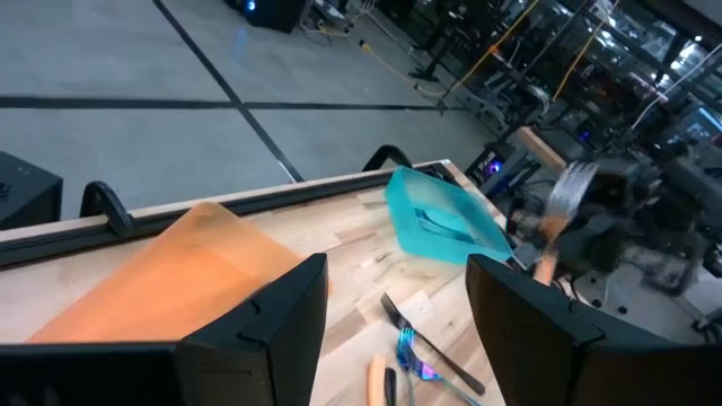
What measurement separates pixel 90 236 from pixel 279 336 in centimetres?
40.4

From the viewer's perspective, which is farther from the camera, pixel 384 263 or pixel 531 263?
pixel 531 263

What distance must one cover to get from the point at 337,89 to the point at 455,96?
2.383 m

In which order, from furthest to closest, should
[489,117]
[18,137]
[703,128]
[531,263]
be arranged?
[489,117] → [703,128] → [18,137] → [531,263]

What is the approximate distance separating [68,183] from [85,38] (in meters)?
1.041

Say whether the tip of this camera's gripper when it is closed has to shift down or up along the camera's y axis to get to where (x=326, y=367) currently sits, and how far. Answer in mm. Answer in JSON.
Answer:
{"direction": "down", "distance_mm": 167}

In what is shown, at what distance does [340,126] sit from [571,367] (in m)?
2.674

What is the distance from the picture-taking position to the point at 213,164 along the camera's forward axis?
1731mm

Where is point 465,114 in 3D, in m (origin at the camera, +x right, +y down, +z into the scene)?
(1.262, -1.157, 4.577)

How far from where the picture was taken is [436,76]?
5.022 meters

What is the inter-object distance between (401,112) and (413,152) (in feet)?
2.193

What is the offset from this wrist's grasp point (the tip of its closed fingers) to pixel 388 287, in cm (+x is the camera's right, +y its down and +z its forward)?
(2.7, 10.7, 46.2)

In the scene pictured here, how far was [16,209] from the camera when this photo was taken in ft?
1.999

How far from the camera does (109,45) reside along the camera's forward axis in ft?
6.331

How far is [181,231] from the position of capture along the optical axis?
1.312 ft

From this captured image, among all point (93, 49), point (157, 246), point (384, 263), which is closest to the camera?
point (157, 246)

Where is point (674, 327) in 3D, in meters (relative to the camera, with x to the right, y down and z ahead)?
(2.790, 1.092, 3.259)

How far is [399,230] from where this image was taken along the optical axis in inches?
26.66

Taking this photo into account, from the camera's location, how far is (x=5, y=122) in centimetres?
132.3

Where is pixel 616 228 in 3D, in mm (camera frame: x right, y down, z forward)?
(256, 22, 369)

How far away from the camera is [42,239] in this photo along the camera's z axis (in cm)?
34.5

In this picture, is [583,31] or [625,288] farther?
[583,31]

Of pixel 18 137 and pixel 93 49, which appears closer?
pixel 18 137

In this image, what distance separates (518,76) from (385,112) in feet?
5.727

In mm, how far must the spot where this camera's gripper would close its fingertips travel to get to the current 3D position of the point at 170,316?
345

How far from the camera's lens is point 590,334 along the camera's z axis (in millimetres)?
61

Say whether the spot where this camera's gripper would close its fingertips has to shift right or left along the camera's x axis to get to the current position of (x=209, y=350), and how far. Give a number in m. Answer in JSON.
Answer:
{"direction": "left", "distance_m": 0.028}
